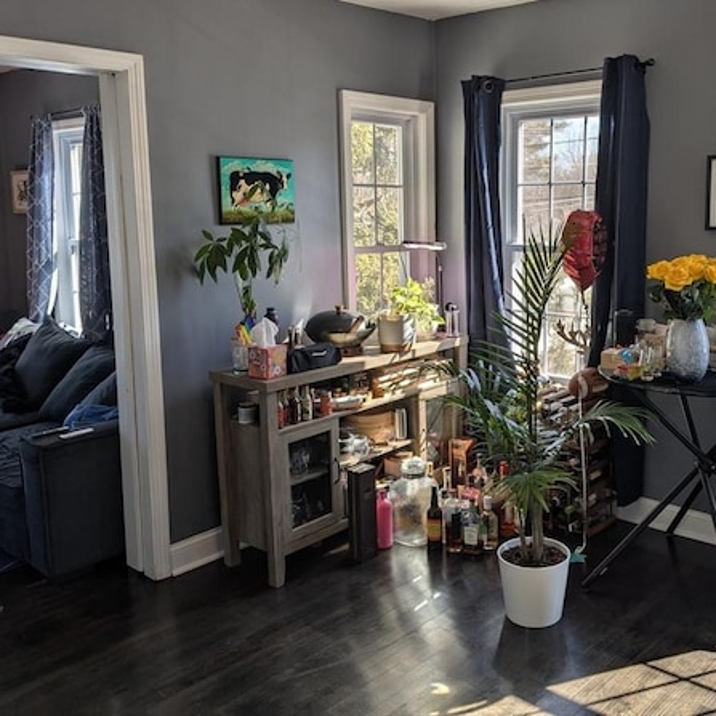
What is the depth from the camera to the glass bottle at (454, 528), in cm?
380.7
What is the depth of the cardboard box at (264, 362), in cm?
346.9
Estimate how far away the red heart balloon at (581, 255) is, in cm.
385.2
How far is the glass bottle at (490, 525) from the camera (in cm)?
380.5
